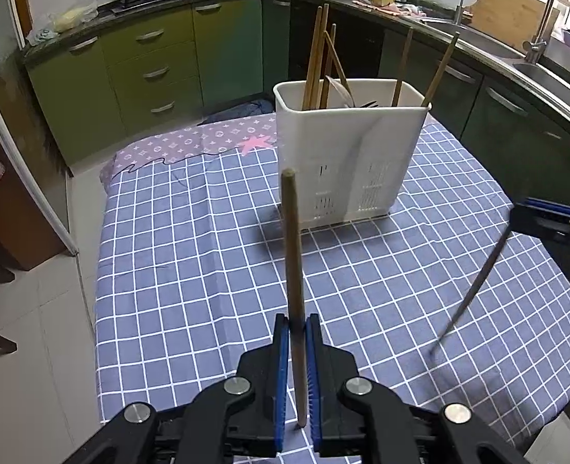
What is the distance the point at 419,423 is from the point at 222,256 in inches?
11.88

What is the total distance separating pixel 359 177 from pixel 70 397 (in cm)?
118.5

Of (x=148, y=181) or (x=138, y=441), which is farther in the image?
(x=148, y=181)

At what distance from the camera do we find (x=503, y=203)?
0.41m

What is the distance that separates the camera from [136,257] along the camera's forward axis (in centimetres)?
34.5

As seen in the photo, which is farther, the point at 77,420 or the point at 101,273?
the point at 77,420

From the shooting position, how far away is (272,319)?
0.984 feet

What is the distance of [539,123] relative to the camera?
0.60 metres

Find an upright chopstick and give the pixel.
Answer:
(293, 244)

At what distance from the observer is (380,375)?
0.26m

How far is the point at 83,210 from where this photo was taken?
138.4cm

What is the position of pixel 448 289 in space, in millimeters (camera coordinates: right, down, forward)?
(183, 63, 319)

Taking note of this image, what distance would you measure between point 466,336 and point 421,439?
11.11 inches

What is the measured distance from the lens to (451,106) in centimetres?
84.8

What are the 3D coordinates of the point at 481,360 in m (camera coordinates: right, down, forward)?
(0.203, 0.131, 0.264)

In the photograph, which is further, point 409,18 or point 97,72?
point 97,72

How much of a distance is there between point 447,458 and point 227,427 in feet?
0.17

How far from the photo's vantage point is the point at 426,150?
19.04 inches
